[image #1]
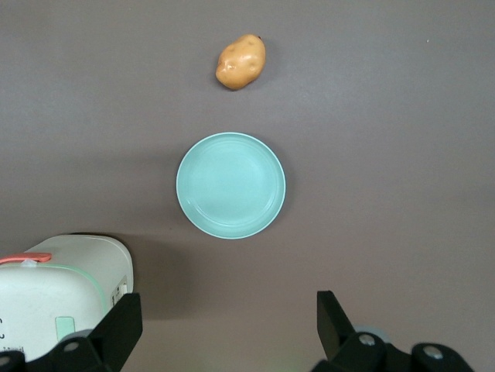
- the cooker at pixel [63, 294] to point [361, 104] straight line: 22.5 inches
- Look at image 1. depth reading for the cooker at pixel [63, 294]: 16.6 inches
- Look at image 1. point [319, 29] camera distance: 20.2 inches
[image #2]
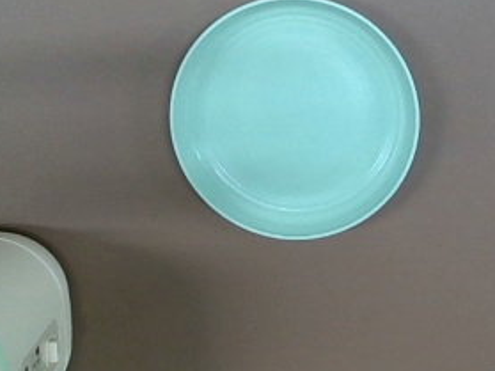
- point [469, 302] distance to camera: 23.6 inches
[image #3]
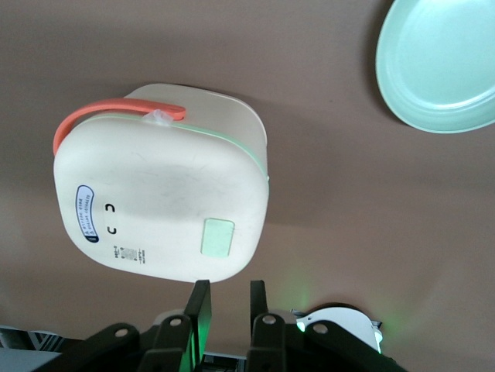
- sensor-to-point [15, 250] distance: 22.0 inches
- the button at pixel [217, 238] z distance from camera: 10.3 inches
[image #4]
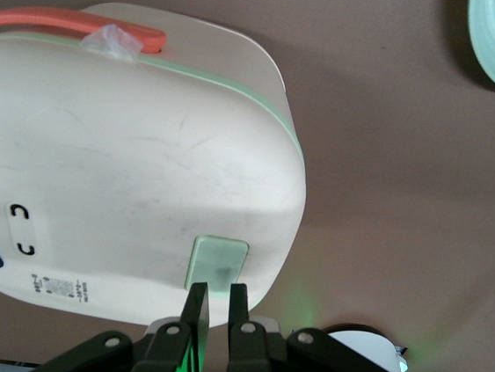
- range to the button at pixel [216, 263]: 6.6 inches
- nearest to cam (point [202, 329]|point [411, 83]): Point [202, 329]
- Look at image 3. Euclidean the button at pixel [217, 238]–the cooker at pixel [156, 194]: 2.6 inches
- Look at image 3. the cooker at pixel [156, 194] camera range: 9.5 inches
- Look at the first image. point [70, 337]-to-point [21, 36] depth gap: 16.5 inches
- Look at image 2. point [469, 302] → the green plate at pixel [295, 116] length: 9.1 inches
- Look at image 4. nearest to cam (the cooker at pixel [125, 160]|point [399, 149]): The cooker at pixel [125, 160]
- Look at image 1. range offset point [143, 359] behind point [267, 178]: 4.0 inches
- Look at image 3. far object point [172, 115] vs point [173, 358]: Point [172, 115]
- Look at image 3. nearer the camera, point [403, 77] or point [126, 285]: Point [403, 77]
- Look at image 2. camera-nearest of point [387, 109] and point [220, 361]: Point [387, 109]
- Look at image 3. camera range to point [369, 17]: 12.8 inches
